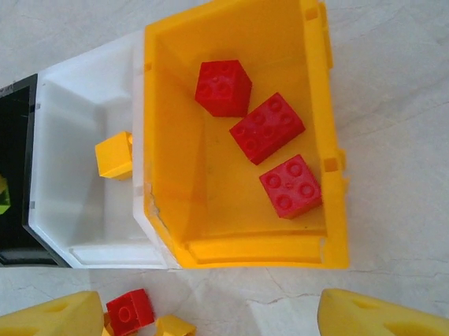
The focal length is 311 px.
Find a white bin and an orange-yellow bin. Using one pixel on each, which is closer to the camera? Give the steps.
White bin: at (74, 118), depth ≈ 30.5 cm
Orange-yellow bin: at (168, 157), depth ≈ 22.6 cm
Compare the depths: 22.6 < 30.5
Answer: orange-yellow bin
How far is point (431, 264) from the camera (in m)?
0.197
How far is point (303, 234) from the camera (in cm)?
20.4
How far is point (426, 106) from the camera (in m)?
0.210
